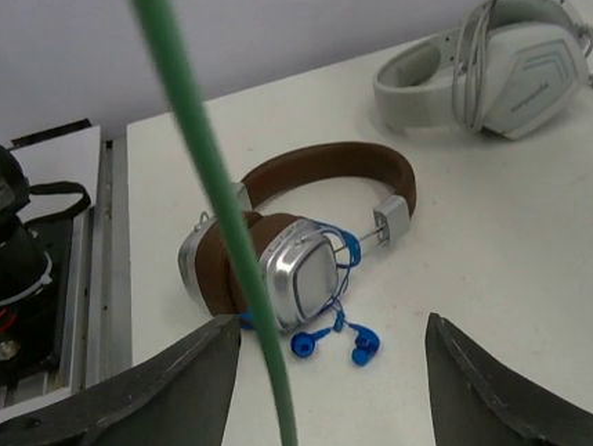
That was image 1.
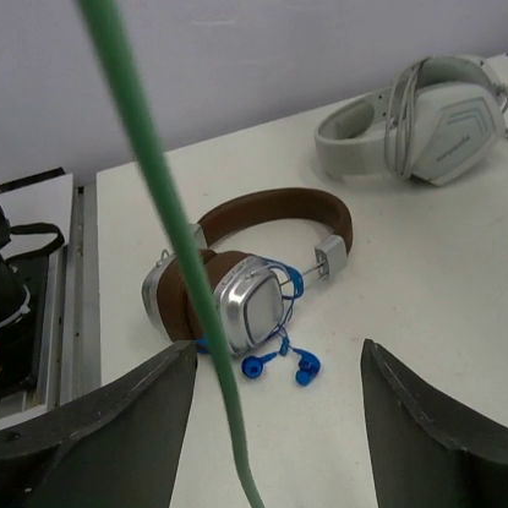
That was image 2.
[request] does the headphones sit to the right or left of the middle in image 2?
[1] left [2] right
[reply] 2
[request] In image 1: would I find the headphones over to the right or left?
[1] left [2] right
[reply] 2
